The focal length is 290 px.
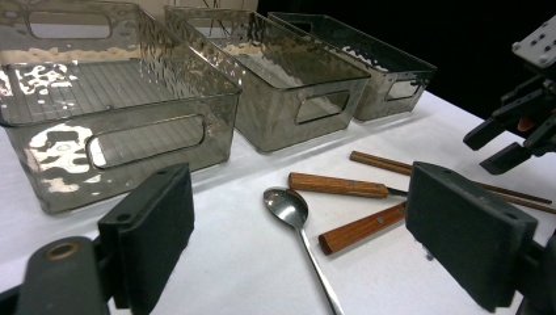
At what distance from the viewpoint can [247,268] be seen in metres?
0.20

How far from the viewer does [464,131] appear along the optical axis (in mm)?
460

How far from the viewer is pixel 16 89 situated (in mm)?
298

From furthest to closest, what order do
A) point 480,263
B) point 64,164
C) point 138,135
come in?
1. point 138,135
2. point 64,164
3. point 480,263

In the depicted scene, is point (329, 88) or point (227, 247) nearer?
point (227, 247)

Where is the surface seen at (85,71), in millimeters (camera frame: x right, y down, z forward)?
(-244, -109, 357)

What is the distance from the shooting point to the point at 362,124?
0.41m

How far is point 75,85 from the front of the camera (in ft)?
1.08

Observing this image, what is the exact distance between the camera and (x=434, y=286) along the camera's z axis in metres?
0.22

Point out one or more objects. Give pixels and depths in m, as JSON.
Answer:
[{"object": "spoon", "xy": [298, 230], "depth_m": 0.229}]

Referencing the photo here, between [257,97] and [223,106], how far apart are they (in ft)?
0.18

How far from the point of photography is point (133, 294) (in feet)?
0.21

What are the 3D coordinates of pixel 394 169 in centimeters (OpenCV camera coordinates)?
(13.4, 1.4, 32.9)

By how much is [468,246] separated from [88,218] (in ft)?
0.74

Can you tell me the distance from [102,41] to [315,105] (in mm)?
296

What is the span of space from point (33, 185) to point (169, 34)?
0.21 meters

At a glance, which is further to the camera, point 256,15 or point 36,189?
point 256,15

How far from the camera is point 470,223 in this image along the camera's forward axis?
71 millimetres
